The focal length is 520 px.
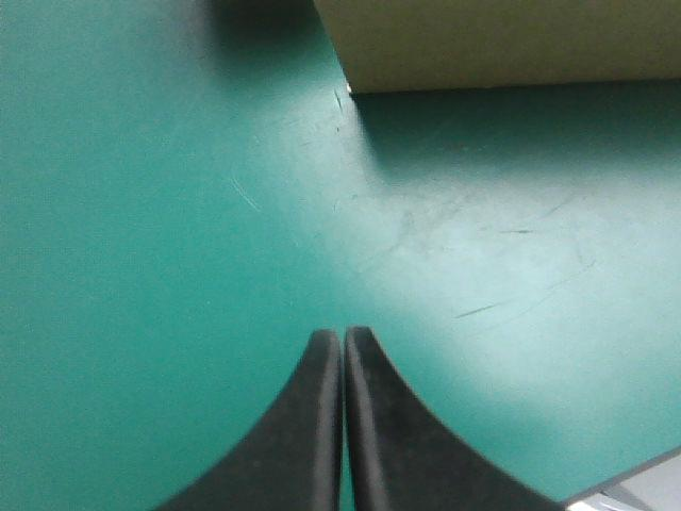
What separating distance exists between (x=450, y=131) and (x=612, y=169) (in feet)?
0.191

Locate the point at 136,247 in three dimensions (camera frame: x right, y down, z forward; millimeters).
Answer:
(-77, 7, 204)

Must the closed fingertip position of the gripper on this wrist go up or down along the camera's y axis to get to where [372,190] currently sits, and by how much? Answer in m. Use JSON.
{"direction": "up", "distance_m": 0.046}

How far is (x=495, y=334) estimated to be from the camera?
0.184m

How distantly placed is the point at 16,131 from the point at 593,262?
22.9 cm

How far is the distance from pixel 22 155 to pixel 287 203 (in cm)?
11.2

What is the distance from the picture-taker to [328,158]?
202 mm

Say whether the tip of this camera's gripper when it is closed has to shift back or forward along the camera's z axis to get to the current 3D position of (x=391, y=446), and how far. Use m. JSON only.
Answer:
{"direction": "back", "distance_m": 0.048}

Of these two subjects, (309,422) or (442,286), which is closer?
(309,422)

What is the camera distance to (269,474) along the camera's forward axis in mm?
65

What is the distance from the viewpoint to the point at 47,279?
20.6cm

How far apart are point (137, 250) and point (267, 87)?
0.082 meters

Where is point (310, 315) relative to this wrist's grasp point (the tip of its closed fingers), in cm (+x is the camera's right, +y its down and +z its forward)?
(-1.1, 0.0, 7.2)

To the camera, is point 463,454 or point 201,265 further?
point 201,265

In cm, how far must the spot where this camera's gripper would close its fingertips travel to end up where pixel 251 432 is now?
4.5

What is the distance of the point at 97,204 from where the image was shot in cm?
20.9

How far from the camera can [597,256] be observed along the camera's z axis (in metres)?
0.184

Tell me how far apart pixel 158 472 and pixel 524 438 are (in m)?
0.127

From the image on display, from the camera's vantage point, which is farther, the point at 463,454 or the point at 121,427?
the point at 121,427

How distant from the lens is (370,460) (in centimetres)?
6.9

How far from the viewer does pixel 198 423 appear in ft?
0.622

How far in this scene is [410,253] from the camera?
19.2cm

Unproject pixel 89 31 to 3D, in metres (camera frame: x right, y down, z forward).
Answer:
(-0.103, -0.083, 0.223)

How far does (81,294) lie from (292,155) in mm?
97

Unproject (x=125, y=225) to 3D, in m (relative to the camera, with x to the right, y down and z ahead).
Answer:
(-0.082, -0.002, 0.206)
